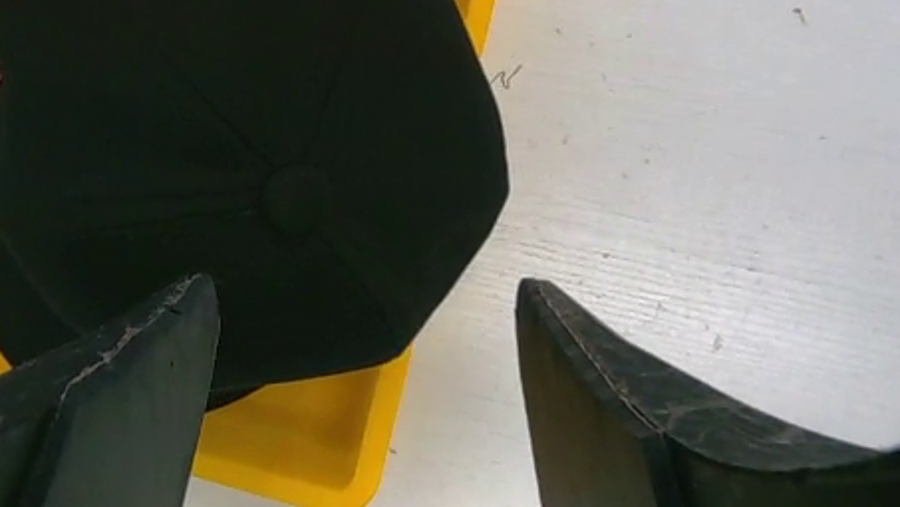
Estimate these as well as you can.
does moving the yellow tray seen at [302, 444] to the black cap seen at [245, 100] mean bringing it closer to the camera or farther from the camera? closer
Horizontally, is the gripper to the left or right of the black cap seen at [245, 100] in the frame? right
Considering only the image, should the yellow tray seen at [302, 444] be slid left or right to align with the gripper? right
